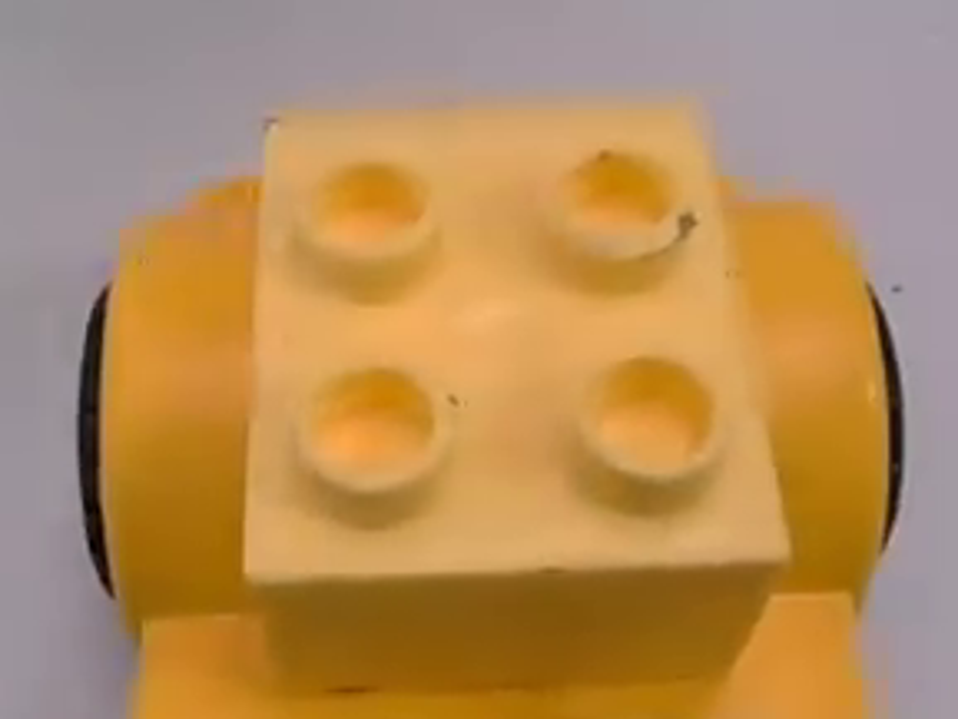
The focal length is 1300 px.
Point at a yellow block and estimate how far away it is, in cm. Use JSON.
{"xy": [512, 445], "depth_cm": 7.9}
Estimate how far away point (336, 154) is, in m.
0.09
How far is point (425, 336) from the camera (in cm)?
8.3
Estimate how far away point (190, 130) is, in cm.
14.4
